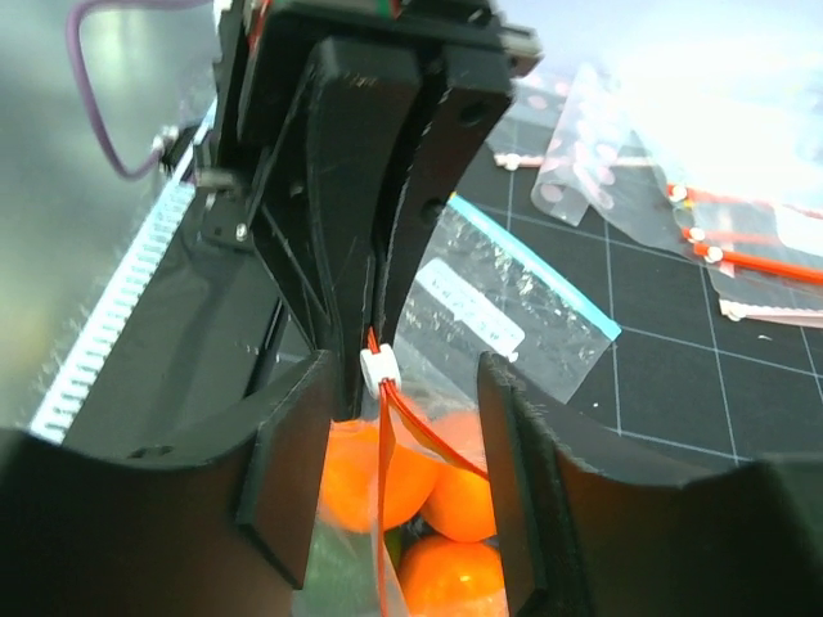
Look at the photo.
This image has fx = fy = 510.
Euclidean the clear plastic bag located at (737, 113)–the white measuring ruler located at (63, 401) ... 802 millimeters.
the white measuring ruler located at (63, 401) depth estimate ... 344 millimeters.
